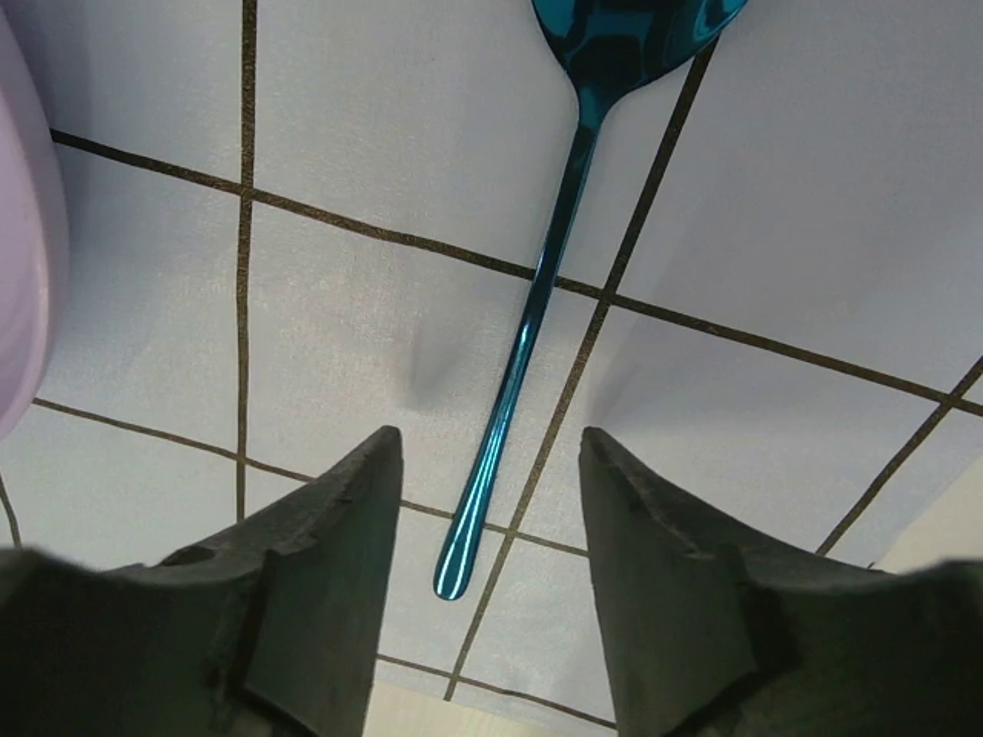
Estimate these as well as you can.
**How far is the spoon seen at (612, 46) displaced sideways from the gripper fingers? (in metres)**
Right: 0.022 m

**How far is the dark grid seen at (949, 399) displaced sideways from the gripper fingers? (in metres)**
Right: 0.106 m

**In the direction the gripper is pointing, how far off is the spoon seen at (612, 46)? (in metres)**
0.029 m

